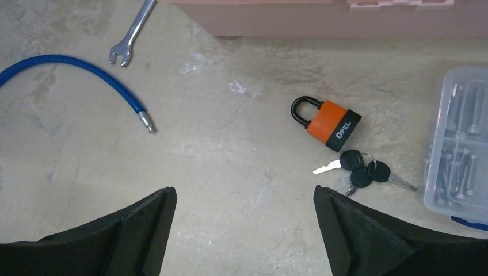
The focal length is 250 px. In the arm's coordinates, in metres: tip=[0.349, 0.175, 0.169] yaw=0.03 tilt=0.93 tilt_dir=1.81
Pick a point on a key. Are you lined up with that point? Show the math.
Key: pixel (380, 172)
Where the gripper would land if it went straight down: (280, 174)
Error right in the image ≈ 0.107 m
Error up in the image ≈ 0.004 m
Image right, in the arm's axes = (cos(yaw), sin(yaw)) = (cos(0.03), sin(0.03)) = (1.000, 0.030)
Image up, in the arm's axes = (-sin(yaw), cos(yaw)) = (-0.030, 1.000)
Move = error right × image right + error up × image up = 0.107 × (1.000, 0.030) + 0.004 × (-0.030, 1.000) = (0.107, 0.007) m
Target = tip + move = (0.349, 0.175) + (0.107, 0.007) = (0.456, 0.182) m
Distance to move = √(0.107² + 0.007²) = 0.107 m
Lined up (within 0.02 m)? 0.107 ≥ 0.02, so no
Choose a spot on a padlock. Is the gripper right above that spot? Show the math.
Padlock: pixel (331, 126)
Where the gripper would land if it went straight down: (280, 174)
Error right in the image ≈ 0.058 m
Error up in the image ≈ 0.052 m
Image right, in the arm's axes = (cos(yaw), sin(yaw)) = (cos(0.03), sin(0.03)) = (1.000, 0.030)
Image up, in the arm's axes = (-sin(yaw), cos(yaw)) = (-0.030, 1.000)
Move = error right × image right + error up × image up = 0.058 × (1.000, 0.030) + 0.052 × (-0.030, 1.000) = (0.056, 0.054) m
Target = tip + move = (0.349, 0.175) + (0.056, 0.054) = (0.405, 0.229) m
Distance to move = √(0.056² + 0.054²) = 0.078 m
Lined up (within 0.02 m)? 0.078 ≥ 0.02, so no
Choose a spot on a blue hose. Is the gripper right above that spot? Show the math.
Blue hose: pixel (48, 58)
Where the gripper would land if it went straight down: (280, 174)
Error right in the image ≈ -0.363 m
Error up in the image ≈ 0.178 m
Image right, in the arm's axes = (cos(yaw), sin(yaw)) = (cos(0.03), sin(0.03)) = (1.000, 0.030)
Image up, in the arm's axes = (-sin(yaw), cos(yaw)) = (-0.030, 1.000)
Move = error right × image right + error up × image up = -0.363 × (1.000, 0.030) + 0.178 × (-0.030, 1.000) = (-0.368, 0.167) m
Target = tip + move = (0.349, 0.175) + (-0.368, 0.167) = (-0.019, 0.342) m
Distance to move = √((-0.368)² + 0.167²) = 0.404 m
Lined up (within 0.02 m)? 0.404 ≥ 0.02, so no
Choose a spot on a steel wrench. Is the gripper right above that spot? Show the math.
Steel wrench: pixel (122, 49)
Where the gripper would land if it went straight down: (280, 174)
Error right in the image ≈ -0.225 m
Error up in the image ≈ 0.179 m
Image right, in the arm's axes = (cos(yaw), sin(yaw)) = (cos(0.03), sin(0.03)) = (1.000, 0.030)
Image up, in the arm's axes = (-sin(yaw), cos(yaw)) = (-0.030, 1.000)
Move = error right × image right + error up × image up = -0.225 × (1.000, 0.030) + 0.179 × (-0.030, 1.000) = (-0.230, 0.172) m
Target = tip + move = (0.349, 0.175) + (-0.230, 0.172) = (0.119, 0.347) m
Distance to move = √((-0.230)² + 0.172²) = 0.287 m
Lined up (within 0.02 m)? 0.287 ≥ 0.02, so no
